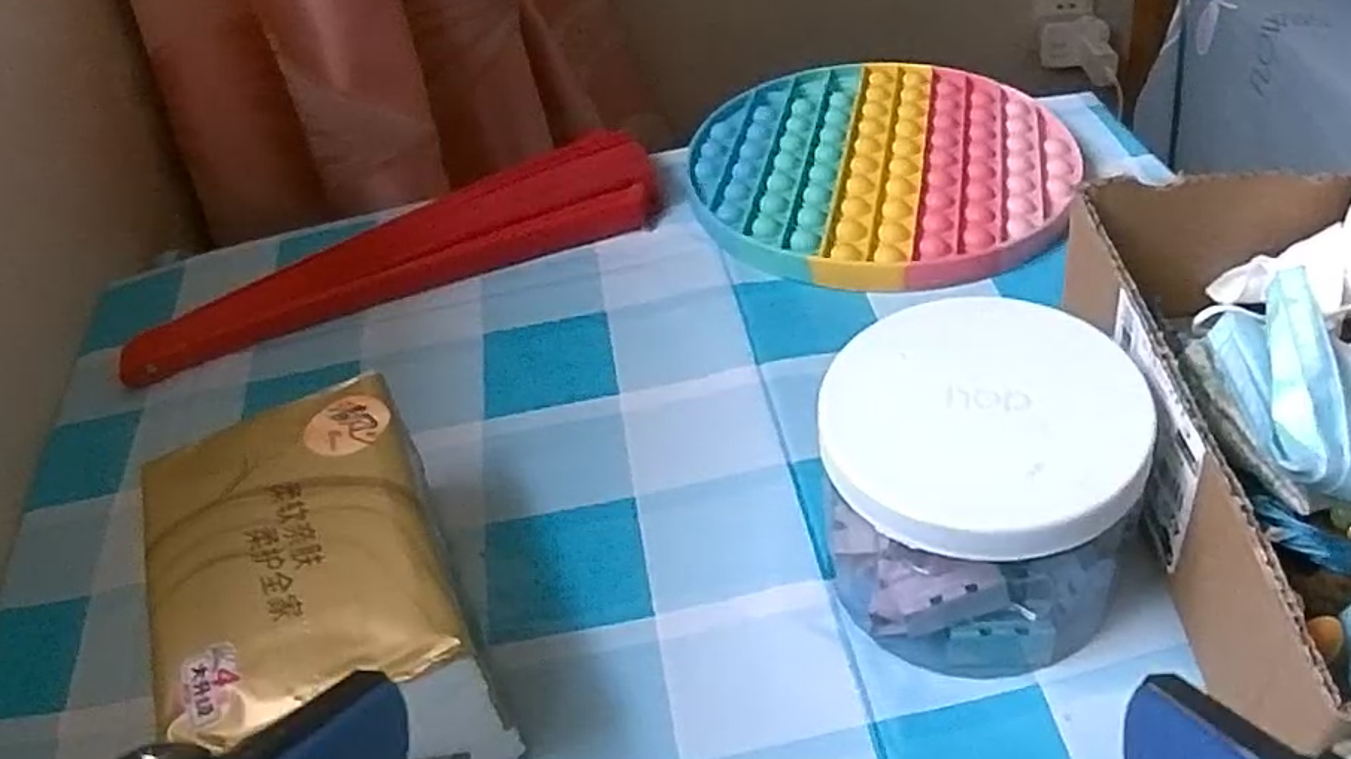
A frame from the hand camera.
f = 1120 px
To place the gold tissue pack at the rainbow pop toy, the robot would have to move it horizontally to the right in the image.
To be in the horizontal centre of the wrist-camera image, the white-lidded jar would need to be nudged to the left.
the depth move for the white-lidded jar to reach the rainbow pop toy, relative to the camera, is farther
